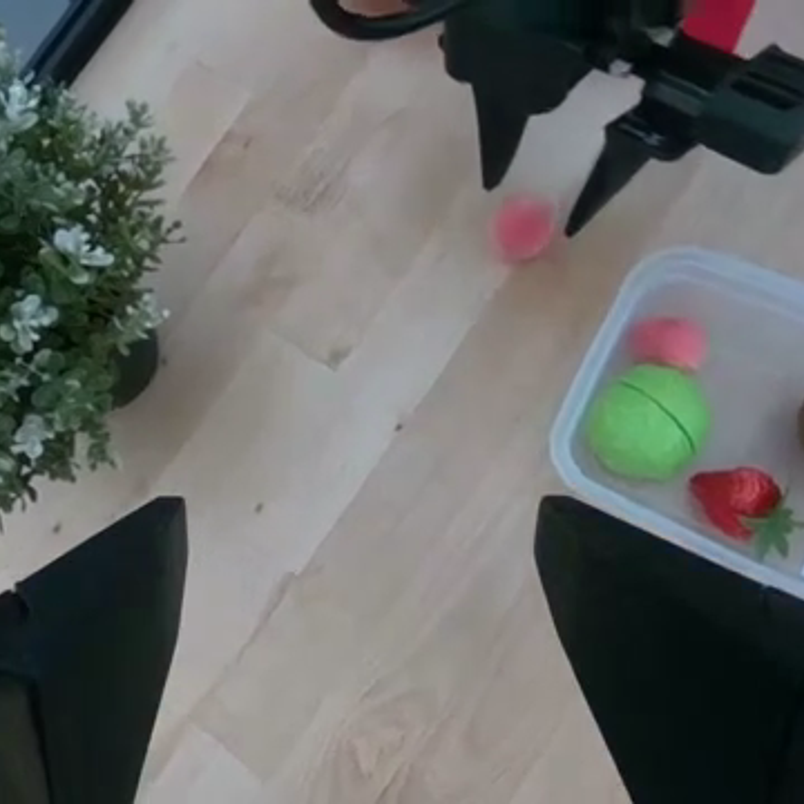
Would the small strawberry at x=738, y=494 have a smaller row number than the pink fruit at x=668, y=338 in an image array where row 0 is the top?
No
Nudging the pink fruit at x=668, y=338 so it sits nearer the image's vertical centre line means moving it which way, left or right?
Left
To slide the green ball toward the centre of the photo, which side of it should you push on, left or right?
Right
